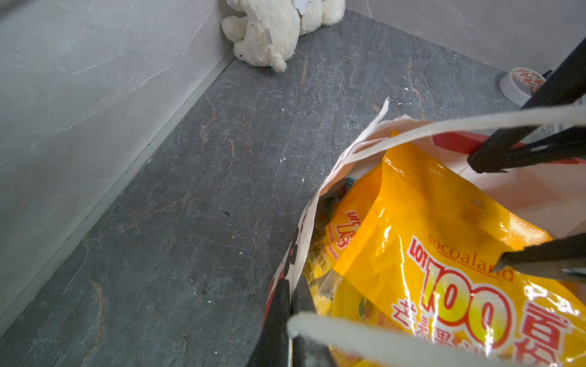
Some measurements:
[request] Which one is closer to the lens, point (375,185) or point (179,108), in this image?
[reply] point (375,185)
[request] If I'm looking through this camera, how far away is point (420,83)? Measure in centimeters.
[reply] 47.7 cm
[request] How far back from the lens is point (393,182)? Measure in centimeters.
[reply] 12.0 cm
[request] I need the actual distance from point (142,145) to point (179,108), not the on-screen one. Measure in centimeters.
[reply] 9.6 cm
[request] Where along the depth axis is point (208,81), counting from the camera? Measure in centimeters.
[reply] 44.4 cm
[request] What's the distance to point (382,235) from the camera position? Measure in centimeters.
[reply] 10.8 cm
[request] Say the depth of point (142,145). Measure in centimeters.
[reply] 38.4 cm
[request] Checking: how far is point (393,182) from point (208,81)? Measure in centimeters.
[reply] 44.7 cm
